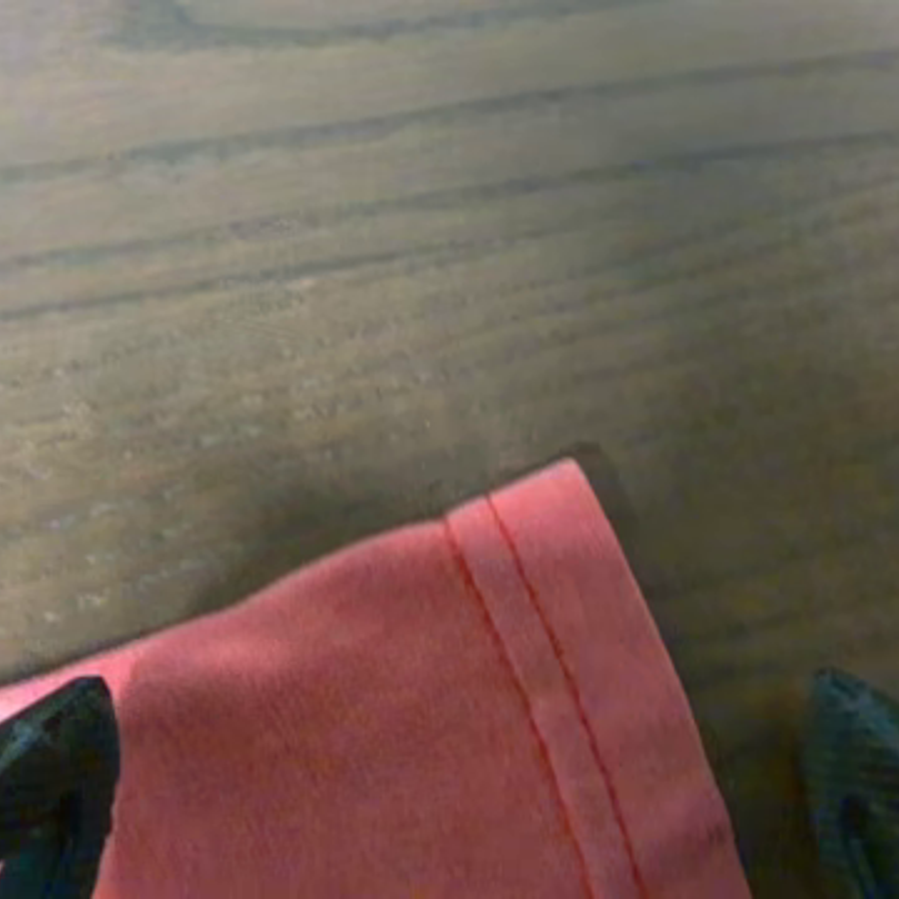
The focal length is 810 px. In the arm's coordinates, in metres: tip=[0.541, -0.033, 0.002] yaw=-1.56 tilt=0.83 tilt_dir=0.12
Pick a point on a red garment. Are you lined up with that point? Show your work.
Red garment: pixel (405, 727)
Spot straight below the gripper: (460, 747)
Gap right in the image ≈ -0.007 m
Gap up in the image ≈ 0.002 m
Image right, in the arm's axes = (cos(yaw), sin(yaw)) = (cos(-1.56), sin(-1.56)) = (0.011, -1.000)
Image up, in the arm's axes = (-sin(yaw), cos(yaw)) = (1.000, 0.011)
Move = gap right × image right + gap up × image up = -0.007 × (0.011, -1.000) + 0.002 × (1.000, 0.011) = (0.002, 0.007) m
Target = tip + move = (0.541, -0.033) + (0.002, 0.007) = (0.543, -0.026) m
Length of the move = √(0.002² + 0.007²) = 0.007 m
Lined up (within 0.02 m)? 0.007 < 0.02, so yes
